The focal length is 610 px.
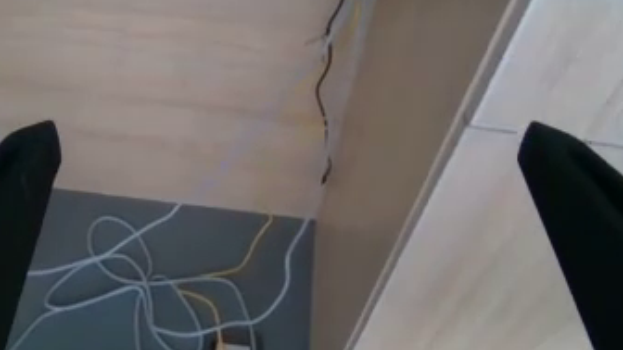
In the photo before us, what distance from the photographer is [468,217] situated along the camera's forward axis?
0.620 m

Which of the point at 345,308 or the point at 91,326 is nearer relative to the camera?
the point at 345,308

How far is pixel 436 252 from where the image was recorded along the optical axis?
2.187ft

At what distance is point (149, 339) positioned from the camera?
3.940 feet

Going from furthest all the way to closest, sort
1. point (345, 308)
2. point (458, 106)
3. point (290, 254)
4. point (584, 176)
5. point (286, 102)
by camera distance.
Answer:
point (290, 254) > point (286, 102) > point (345, 308) > point (458, 106) > point (584, 176)

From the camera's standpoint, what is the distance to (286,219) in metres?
1.412

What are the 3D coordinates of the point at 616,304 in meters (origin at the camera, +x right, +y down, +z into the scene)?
(0.049, 0.021, 0.105)

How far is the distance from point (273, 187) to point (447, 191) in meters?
0.779

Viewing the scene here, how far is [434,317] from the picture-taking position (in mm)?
771

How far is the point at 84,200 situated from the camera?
134.7 cm

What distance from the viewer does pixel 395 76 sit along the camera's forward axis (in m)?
0.776

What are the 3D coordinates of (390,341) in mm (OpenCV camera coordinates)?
(101, 219, 822)

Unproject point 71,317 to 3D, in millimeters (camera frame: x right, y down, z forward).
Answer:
(-488, 291, 1205)

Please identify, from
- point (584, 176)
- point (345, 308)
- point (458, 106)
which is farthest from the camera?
point (345, 308)

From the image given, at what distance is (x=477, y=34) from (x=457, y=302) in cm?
35.3

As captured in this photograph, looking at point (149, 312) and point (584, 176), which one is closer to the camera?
point (584, 176)

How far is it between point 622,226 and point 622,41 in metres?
0.407

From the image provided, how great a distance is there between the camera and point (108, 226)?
52.03 inches

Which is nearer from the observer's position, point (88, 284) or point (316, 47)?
point (316, 47)

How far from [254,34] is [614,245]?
0.975 meters

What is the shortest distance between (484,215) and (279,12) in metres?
0.540

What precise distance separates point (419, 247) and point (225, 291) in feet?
2.311

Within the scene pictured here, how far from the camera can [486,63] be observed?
1.624 ft
